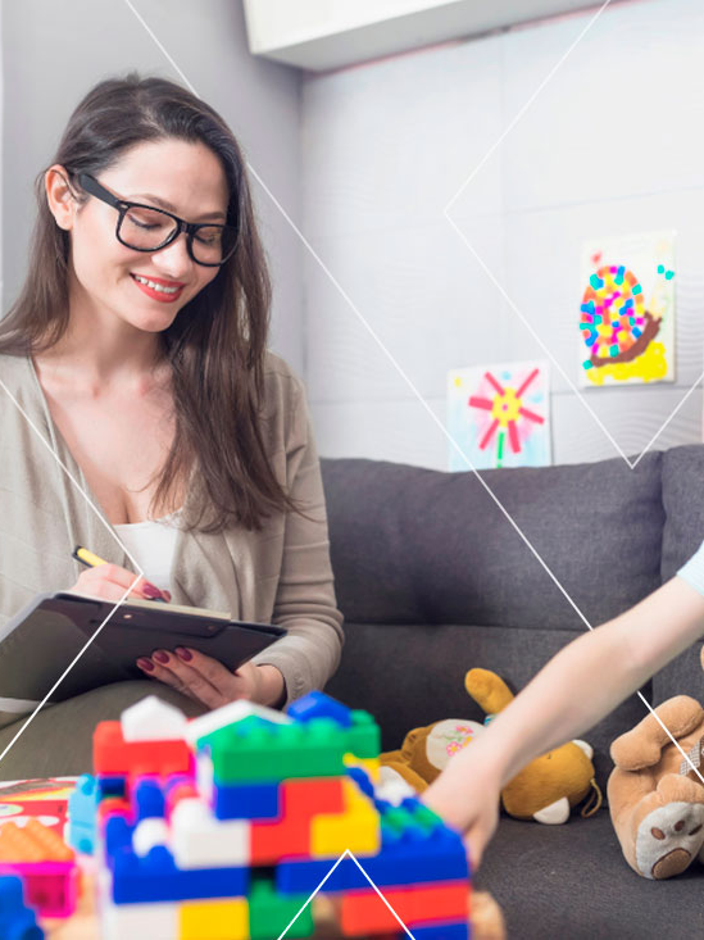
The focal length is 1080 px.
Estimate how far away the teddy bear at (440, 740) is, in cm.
112.6
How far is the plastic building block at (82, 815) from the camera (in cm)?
49.8
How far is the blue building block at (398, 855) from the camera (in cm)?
38.8
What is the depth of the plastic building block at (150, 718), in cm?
43.8
